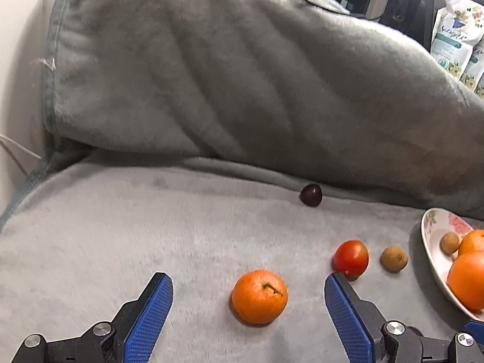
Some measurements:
Suppose a straight sweep across the picture passes the tomato at [350, 259] and then the mandarin at [259, 297]. Does it end on the right or left side?
Answer:
left
If this image were rotated 180 degrees, on which side of the dark plum would the brown fruit at [394, 259] be, left or right?
Answer:
left
Suppose a cable pulls the dark plum and the mandarin at [259, 297] toward the lens at the same speed. Does the mandarin at [259, 297] arrive first?
Answer:
yes
If you number the objects in this photo along a horizontal line so that the dark plum gets a smaller number than the brown fruit at [394, 259], do you start counting from the right or left?
Answer:
left
With scissors working up from the picture's bottom, which of the brown fruit at [394, 259] or the dark plum do they reach first?
Answer:
the brown fruit
If a tool sweeps the mandarin at [259, 297] leftward in the camera image, does the mandarin at [259, 297] get closer to the tomato at [350, 259]?
Answer:
no
